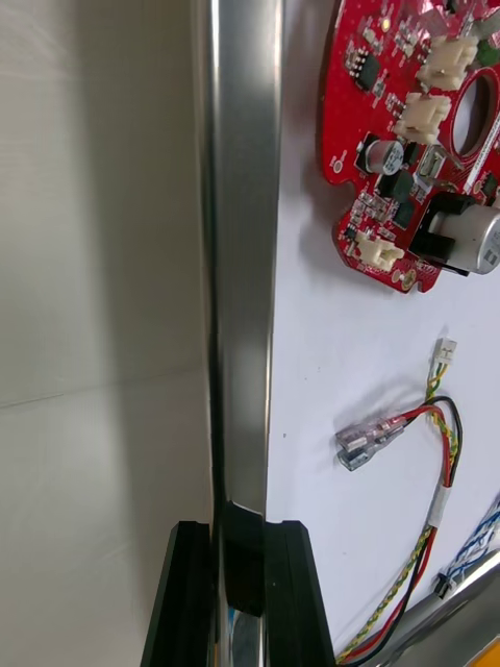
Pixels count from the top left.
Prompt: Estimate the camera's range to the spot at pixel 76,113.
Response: 8.5 cm

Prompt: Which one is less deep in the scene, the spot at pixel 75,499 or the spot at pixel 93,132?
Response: the spot at pixel 93,132

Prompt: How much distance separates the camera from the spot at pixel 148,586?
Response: 15.2 cm

